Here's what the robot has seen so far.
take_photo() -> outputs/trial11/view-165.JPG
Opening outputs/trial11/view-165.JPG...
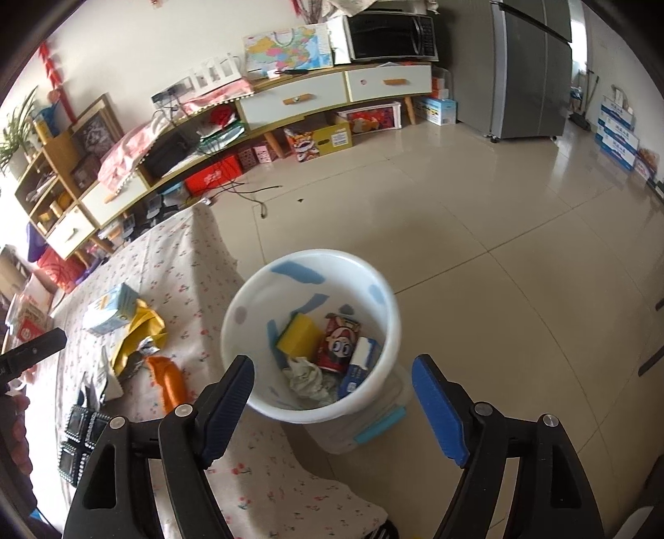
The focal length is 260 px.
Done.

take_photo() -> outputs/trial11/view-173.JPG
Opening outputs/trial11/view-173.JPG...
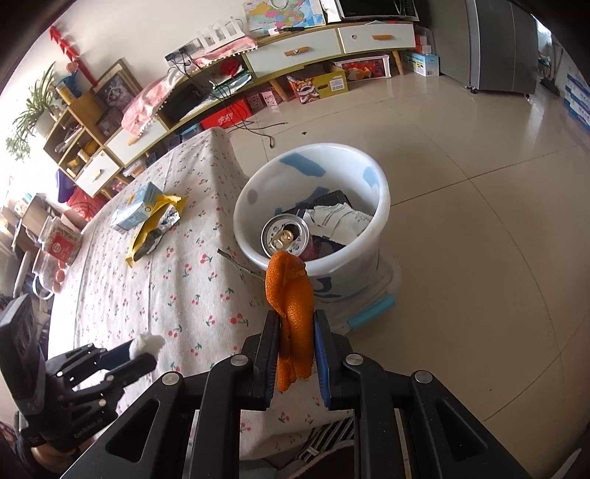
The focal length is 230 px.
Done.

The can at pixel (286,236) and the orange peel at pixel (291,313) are 12.1cm apart.
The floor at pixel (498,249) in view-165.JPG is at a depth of 61.6cm.
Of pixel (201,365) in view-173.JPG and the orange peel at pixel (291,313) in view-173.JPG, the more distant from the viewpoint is pixel (201,365) in view-173.JPG.
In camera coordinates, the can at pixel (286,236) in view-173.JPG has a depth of 22.3cm.
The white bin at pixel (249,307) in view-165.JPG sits 29.4cm from the camera.
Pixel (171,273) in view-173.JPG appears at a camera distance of 24.4cm.
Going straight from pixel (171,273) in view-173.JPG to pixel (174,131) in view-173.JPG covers 118.5cm.
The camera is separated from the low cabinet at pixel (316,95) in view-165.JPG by 87.9cm.
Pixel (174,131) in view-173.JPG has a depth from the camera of 99.7cm.
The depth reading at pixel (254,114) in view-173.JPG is 107.5cm.
